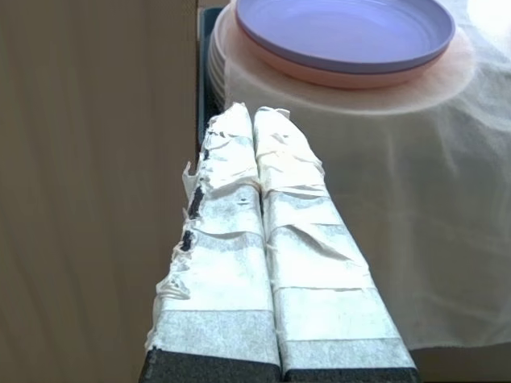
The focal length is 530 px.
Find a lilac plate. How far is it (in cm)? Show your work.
Location: (348, 22)
Endpoints: (236, 9), (453, 34)
Apparent size = sqrt((453 - 236)**2 + (34 - 9)**2) = 218 px
Actual size ~ 19.4 cm
Depth = focal length * actual size / apparent size = 530 * 19.4 / 218 = 47.2 cm
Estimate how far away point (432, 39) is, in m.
0.473
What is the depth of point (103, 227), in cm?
44.9
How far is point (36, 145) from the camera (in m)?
0.386
